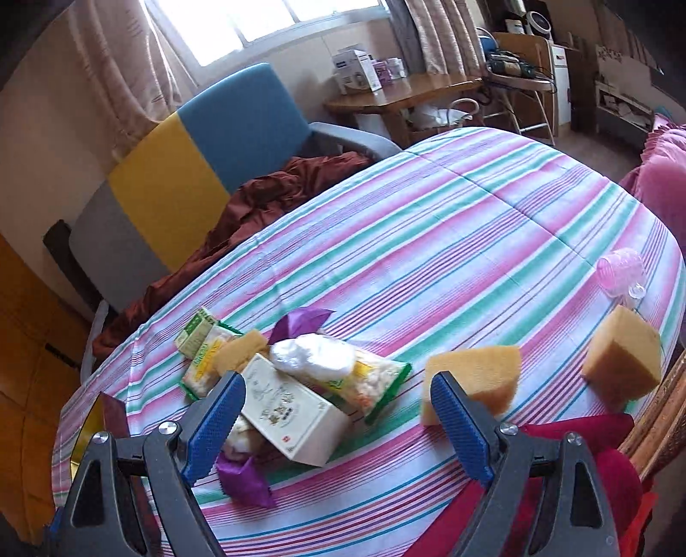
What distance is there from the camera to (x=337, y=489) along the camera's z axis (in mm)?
173

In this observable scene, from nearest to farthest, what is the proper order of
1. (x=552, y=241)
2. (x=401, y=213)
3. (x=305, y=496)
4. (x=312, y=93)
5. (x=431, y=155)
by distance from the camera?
(x=305, y=496) → (x=552, y=241) → (x=401, y=213) → (x=431, y=155) → (x=312, y=93)

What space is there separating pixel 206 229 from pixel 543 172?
3.279 feet

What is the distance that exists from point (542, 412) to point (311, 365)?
189 mm

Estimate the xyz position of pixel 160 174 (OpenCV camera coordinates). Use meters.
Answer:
(-0.630, -0.444, 0.708)

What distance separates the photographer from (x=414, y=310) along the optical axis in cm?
25.1

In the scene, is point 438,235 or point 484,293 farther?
point 438,235

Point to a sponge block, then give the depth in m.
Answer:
(474, 379), 0.139 m

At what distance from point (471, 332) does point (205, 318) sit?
32.1cm

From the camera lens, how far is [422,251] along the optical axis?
291 millimetres

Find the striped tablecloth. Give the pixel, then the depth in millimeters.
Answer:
[472, 240], 272 millimeters

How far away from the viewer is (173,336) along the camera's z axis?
0.385 metres

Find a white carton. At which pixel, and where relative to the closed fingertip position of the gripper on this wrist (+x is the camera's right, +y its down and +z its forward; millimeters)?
(296, 418), offset (-31, 50, 45)

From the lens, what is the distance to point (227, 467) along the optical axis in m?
0.177

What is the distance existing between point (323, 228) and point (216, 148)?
0.671m

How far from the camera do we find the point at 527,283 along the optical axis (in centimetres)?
21.3

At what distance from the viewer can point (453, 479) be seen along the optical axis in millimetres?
147

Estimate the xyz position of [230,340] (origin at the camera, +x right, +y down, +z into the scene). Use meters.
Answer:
(-0.131, 0.051, 0.302)

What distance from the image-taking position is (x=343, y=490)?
0.562 ft

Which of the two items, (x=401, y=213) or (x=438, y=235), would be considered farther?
(x=401, y=213)
